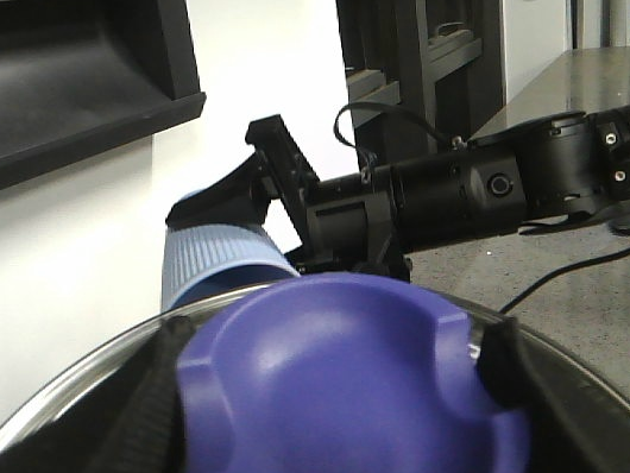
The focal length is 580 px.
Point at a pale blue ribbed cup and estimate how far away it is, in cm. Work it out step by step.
Pixel: (212, 259)
Edge pixels: (163, 272), (273, 242)
Apparent span = sqrt((273 - 163)^2 + (272 - 242)^2) = 114 px
Real span ≈ 6.7 cm
Distance = focal length * real span / apparent span = 580 * 6.7 / 114 = 34.1 cm
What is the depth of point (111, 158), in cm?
52.7
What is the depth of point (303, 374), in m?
0.09
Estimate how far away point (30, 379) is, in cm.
48.1
